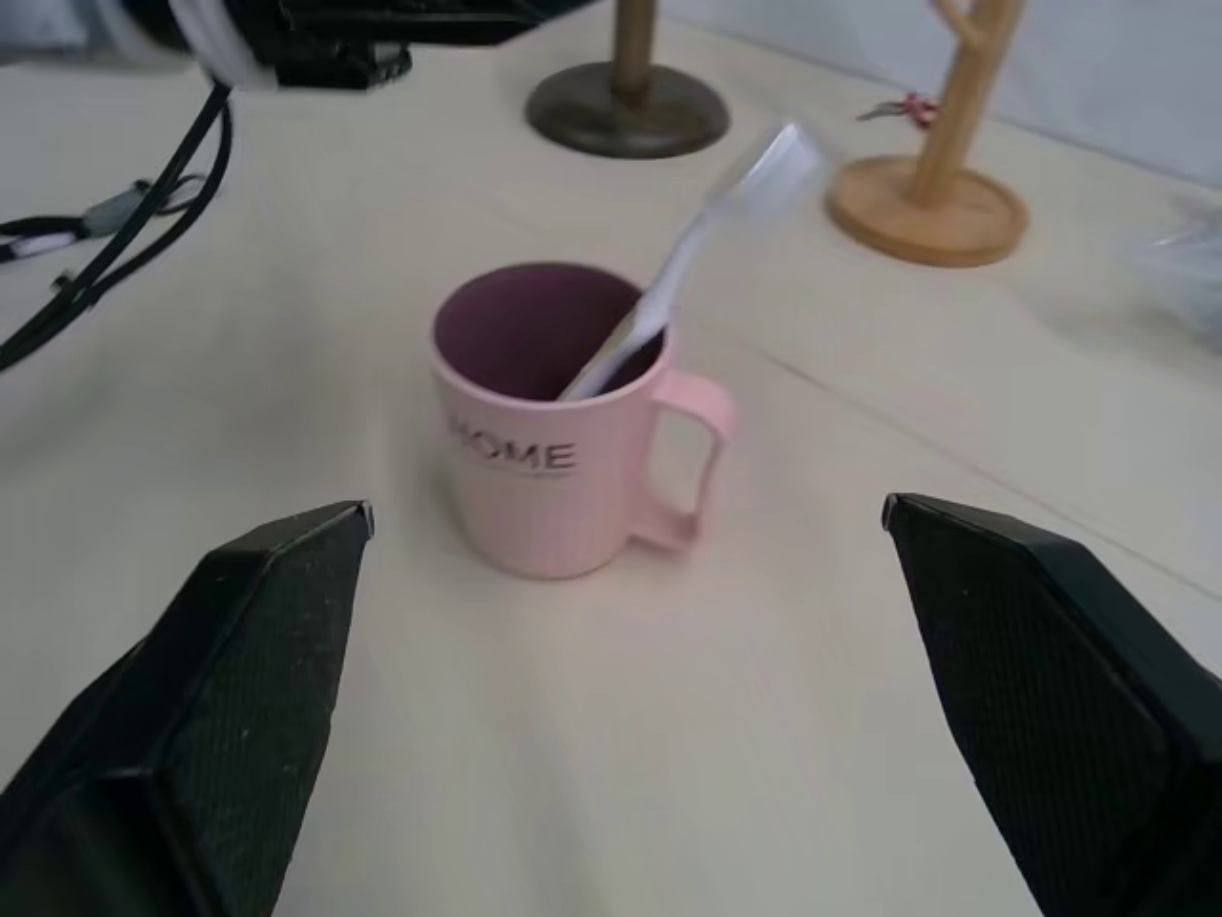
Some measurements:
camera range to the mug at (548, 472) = 23.7 cm
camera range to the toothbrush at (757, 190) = 22.3 cm
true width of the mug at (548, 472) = 9.2 cm
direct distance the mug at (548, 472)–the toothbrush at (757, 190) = 10.6 cm
